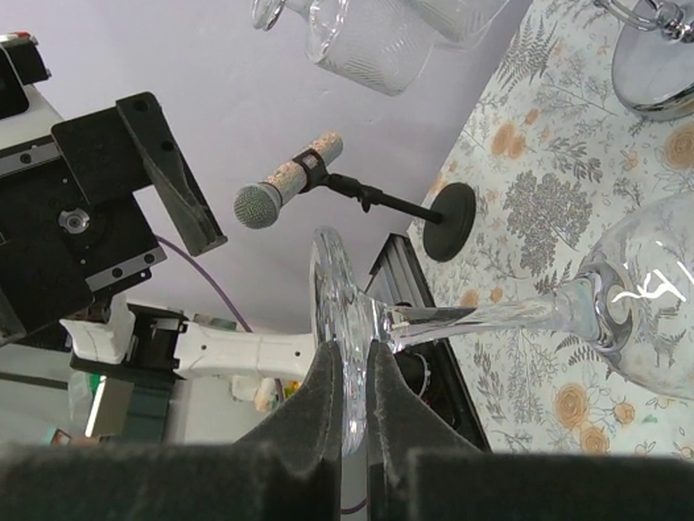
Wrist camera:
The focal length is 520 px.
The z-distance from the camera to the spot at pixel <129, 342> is 60.8 cm.
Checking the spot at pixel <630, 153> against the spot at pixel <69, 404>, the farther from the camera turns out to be the spot at pixel <69, 404>.
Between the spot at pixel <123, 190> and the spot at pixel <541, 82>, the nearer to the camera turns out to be the spot at pixel <123, 190>.
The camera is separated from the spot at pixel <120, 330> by 55.8 cm.
